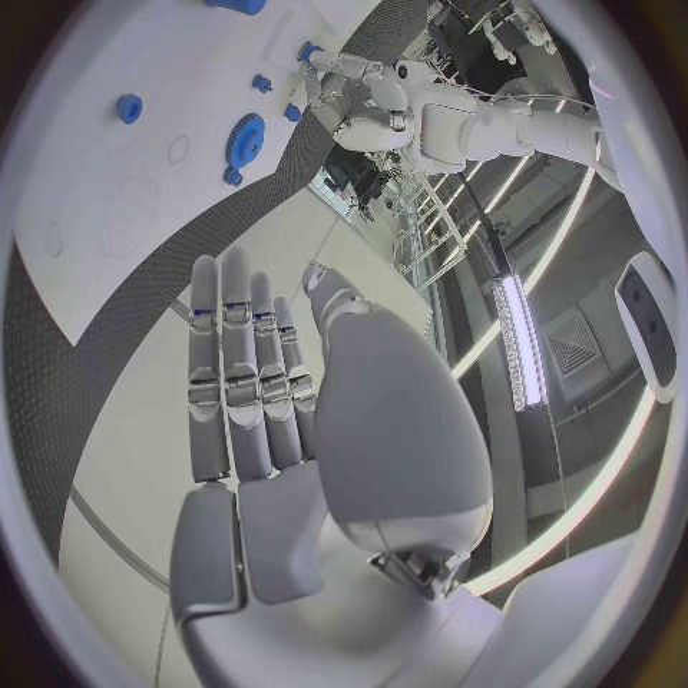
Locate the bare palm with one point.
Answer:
(265, 473)

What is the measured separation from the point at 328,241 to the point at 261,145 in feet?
3.808

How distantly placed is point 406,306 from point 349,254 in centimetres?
56.2

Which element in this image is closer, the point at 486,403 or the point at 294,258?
the point at 294,258

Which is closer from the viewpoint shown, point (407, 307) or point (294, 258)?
point (294, 258)

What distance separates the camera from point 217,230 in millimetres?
278

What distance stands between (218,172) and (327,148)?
52.3 centimetres

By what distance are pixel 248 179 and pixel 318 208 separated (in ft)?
3.526

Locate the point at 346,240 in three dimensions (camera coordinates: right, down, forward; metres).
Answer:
(0.059, -0.596, 1.311)

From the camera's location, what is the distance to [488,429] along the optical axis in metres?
1.826

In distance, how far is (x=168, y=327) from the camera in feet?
2.401

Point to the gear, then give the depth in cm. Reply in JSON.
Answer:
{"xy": [247, 139], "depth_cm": 16.4}

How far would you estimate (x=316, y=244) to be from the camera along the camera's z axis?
4.190 ft

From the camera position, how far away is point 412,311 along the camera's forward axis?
1.506 metres

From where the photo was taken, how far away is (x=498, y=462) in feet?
5.145

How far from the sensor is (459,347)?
2546 mm

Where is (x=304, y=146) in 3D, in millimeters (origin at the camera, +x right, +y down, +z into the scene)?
(-81, -383, 374)

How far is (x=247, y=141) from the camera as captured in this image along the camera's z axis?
0.541 ft

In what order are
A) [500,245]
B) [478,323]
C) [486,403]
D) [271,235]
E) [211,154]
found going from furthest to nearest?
[478,323] > [486,403] > [271,235] > [500,245] > [211,154]
